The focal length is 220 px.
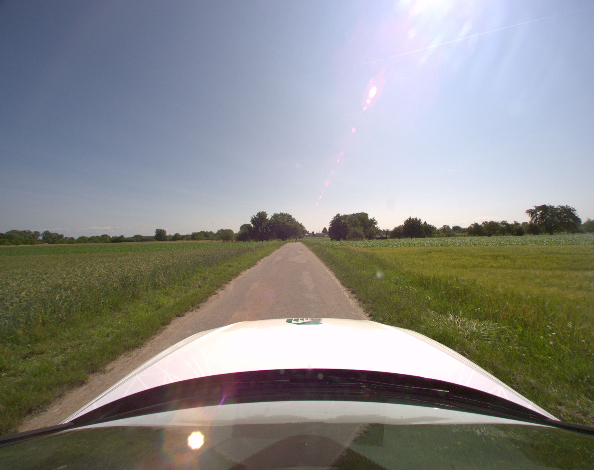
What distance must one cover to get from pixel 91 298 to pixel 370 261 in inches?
388

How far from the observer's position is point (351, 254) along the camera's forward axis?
1371 centimetres

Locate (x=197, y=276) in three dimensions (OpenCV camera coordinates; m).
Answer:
(-3.89, 1.58, 8.30)

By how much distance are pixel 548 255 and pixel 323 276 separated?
14315 millimetres

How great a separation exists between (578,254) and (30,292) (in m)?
23.6

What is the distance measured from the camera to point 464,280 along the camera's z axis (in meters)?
5.18

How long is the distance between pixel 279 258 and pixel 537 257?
15.2 m

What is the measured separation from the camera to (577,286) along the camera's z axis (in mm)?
5696

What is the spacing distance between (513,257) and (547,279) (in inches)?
327

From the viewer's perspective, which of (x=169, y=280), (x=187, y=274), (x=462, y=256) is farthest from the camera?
(x=462, y=256)

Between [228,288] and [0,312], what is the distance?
4381 mm

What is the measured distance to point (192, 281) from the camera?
7812 mm

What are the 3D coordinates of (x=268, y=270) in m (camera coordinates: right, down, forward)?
(-1.48, 1.64, 10.15)

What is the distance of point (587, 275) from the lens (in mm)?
7594

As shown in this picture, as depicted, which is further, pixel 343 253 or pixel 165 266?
pixel 343 253

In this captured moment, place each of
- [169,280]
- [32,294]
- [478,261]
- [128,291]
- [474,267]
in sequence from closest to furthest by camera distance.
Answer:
1. [32,294]
2. [128,291]
3. [169,280]
4. [474,267]
5. [478,261]

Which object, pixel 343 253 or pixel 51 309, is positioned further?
pixel 343 253

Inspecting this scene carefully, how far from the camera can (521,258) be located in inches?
490

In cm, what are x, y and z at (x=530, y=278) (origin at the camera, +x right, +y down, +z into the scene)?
(738, 142, 715)

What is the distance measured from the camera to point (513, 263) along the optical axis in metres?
11.4

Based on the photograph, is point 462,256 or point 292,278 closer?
point 292,278

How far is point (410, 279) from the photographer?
6147 millimetres

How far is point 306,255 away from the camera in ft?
56.2
